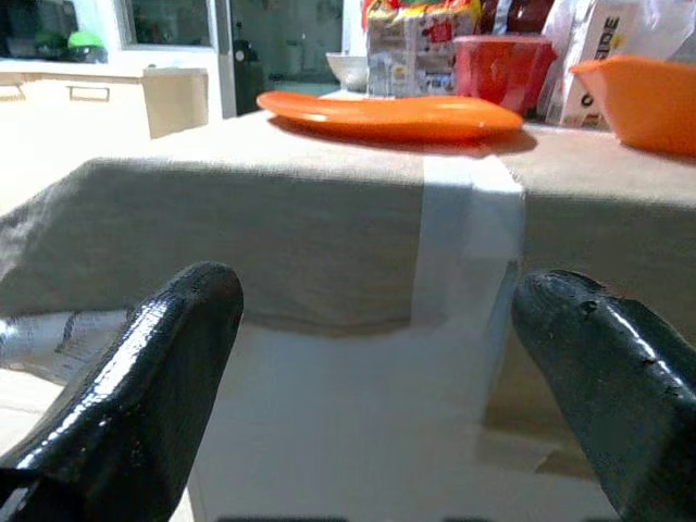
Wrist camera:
Under 200 millimeters from the camera, point (562, 358)? Return JSON.
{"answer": true}
what is the distance from camera to point (608, 79) minus the distance to point (355, 302)
Report lengths in millimetres. Return JSON.
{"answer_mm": 57}
what's the real distance point (608, 79) to point (461, 270)
Report lengths in millimetres. Return JSON.
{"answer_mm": 187}
Estimate how far point (355, 302) lies from point (662, 336) in the physical scene. Report lengths in millimetres. Return JSON.
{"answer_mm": 173}
